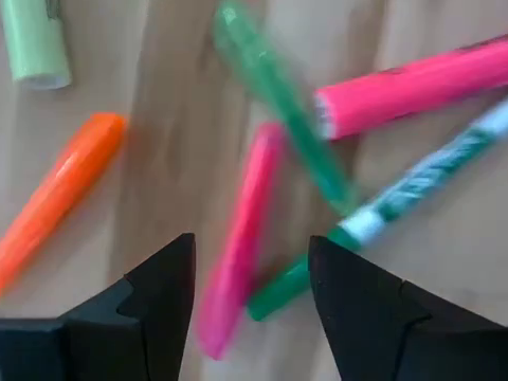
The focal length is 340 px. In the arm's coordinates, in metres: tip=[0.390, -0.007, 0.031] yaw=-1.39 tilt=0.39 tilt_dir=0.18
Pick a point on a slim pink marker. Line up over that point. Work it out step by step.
Slim pink marker: at (241, 229)
Where the gripper would land: (255, 247)
Offset right in the picture ≈ -0.005 m
Offset up in the picture ≈ 0.007 m
Picture right, in the arm's axes = (cos(yaw), sin(yaw)) = (cos(-1.39), sin(-1.39)) = (0.180, -0.984)
Picture up, in the arm's axes = (-sin(yaw), cos(yaw)) = (0.984, 0.180)
Move = offset right × picture right + offset up × picture up = -0.005 × (0.180, -0.984) + 0.007 × (0.984, 0.180) = (0.006, 0.006) m
New position = tip + move = (0.390, -0.007) + (0.006, 0.006) = (0.396, -0.001) m
Length of the move = √(0.006² + 0.006²) = 0.008 m
Lined up before the move (within 0.02 m)? 0.008 < 0.02, so yes
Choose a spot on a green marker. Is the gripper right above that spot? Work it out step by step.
Green marker: at (280, 101)
Where the gripper would land: (255, 247)
Offset right in the picture ≈ 0.010 m
Offset up in the picture ≈ 0.053 m
Picture right, in the arm's axes = (cos(yaw), sin(yaw)) = (cos(-1.39), sin(-1.39)) = (0.180, -0.984)
Picture up, in the arm's axes = (-sin(yaw), cos(yaw)) = (0.984, 0.180)
Move = offset right × picture right + offset up × picture up = 0.010 × (0.180, -0.984) + 0.053 × (0.984, 0.180) = (0.054, 0.000) m
New position = tip + move = (0.390, -0.007) + (0.054, 0.000) = (0.444, -0.007) m
Length of the move = √(0.054² + 0.000²) = 0.054 m
Lined up (within 0.02 m)? 0.054 ≥ 0.02, so no
